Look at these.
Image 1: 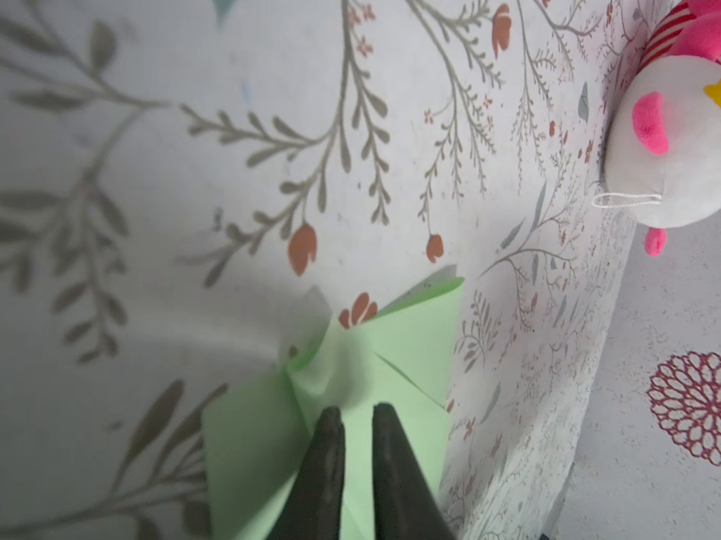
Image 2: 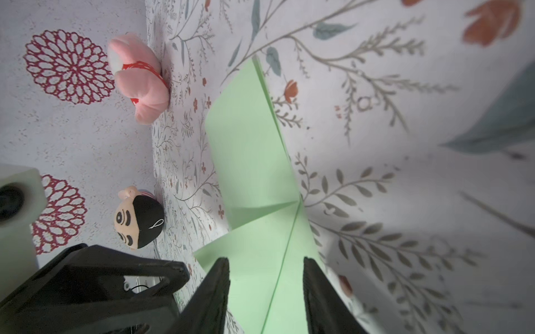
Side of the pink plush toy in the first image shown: right.
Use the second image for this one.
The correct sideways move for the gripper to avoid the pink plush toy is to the right.
